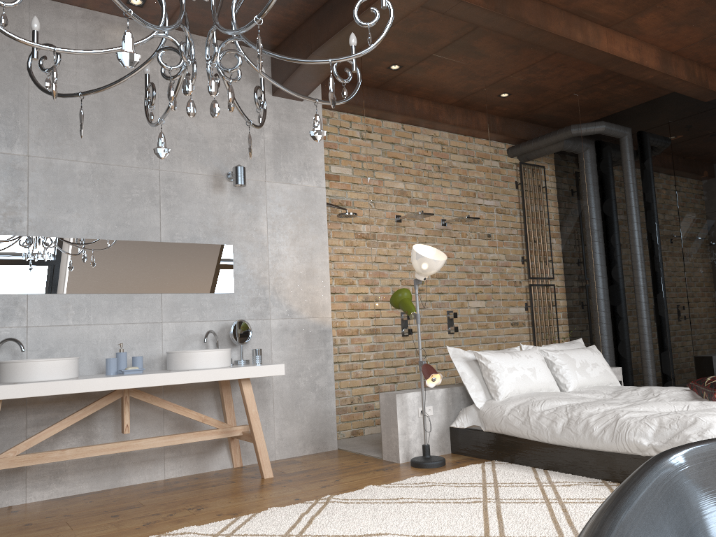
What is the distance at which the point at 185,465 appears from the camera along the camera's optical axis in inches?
176

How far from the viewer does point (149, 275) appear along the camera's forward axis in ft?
14.7

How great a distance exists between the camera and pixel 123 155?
4466 mm

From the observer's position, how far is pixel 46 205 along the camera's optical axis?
414cm

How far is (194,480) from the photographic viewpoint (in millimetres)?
4277

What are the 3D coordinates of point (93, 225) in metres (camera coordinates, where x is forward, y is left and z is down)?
(4.30, 1.83, -0.30)

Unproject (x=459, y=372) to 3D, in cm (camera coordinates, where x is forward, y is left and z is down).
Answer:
(475, -77, 80)

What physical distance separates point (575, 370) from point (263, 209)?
287 centimetres

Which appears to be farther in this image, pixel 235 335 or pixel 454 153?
pixel 454 153

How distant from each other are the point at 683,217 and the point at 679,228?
4.5 inches

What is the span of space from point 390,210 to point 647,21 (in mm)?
2607

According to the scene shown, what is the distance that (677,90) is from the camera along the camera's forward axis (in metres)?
6.02

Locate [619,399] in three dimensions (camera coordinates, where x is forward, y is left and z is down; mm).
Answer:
(4316, -1823, 913)

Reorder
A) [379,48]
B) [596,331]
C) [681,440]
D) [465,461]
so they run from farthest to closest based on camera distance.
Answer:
[596,331] > [379,48] > [465,461] > [681,440]

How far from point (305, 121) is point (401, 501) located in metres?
3.30

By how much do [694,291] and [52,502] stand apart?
6104 mm

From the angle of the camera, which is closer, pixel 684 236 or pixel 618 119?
pixel 684 236

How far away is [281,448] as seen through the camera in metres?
4.90

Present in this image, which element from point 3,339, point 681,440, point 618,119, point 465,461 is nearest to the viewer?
point 681,440

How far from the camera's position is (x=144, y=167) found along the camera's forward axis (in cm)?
454

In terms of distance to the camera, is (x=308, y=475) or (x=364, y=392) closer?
(x=308, y=475)

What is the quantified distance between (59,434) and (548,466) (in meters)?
3.18

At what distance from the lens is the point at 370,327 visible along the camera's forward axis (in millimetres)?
6031
